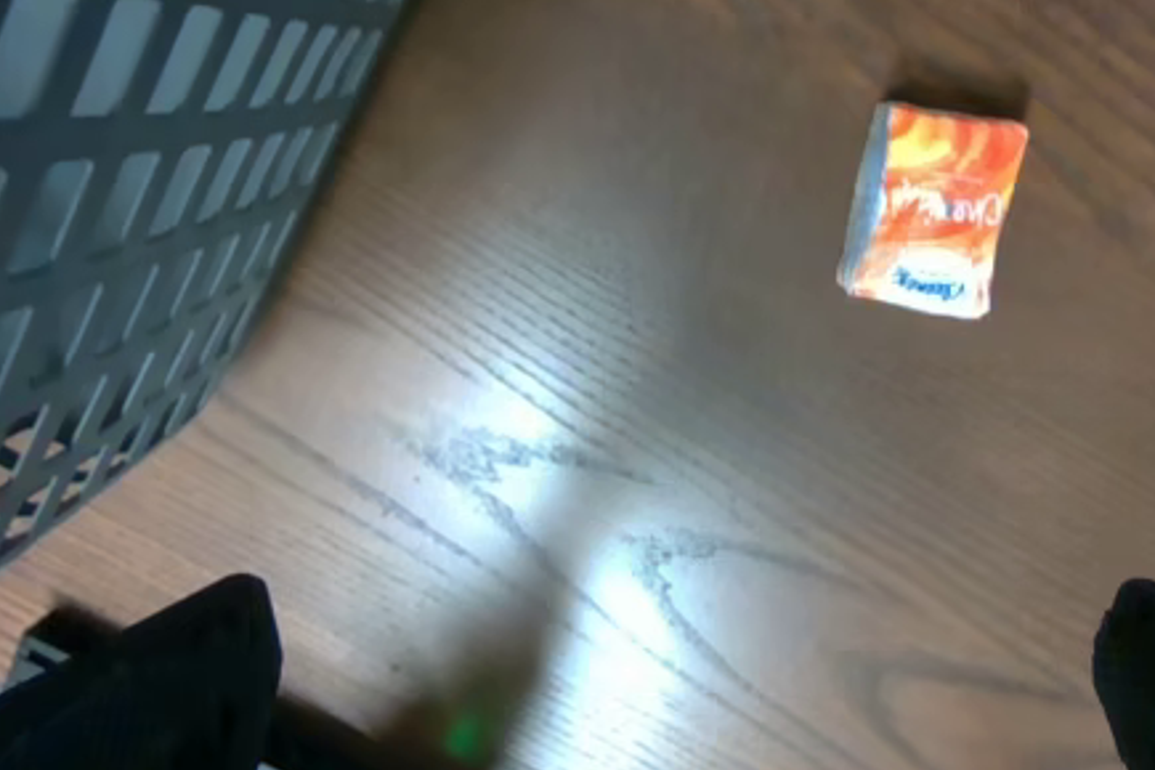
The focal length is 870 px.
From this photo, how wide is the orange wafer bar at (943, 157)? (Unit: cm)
Approximately 5.6 cm
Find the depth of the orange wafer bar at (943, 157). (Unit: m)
Approximately 0.316 m
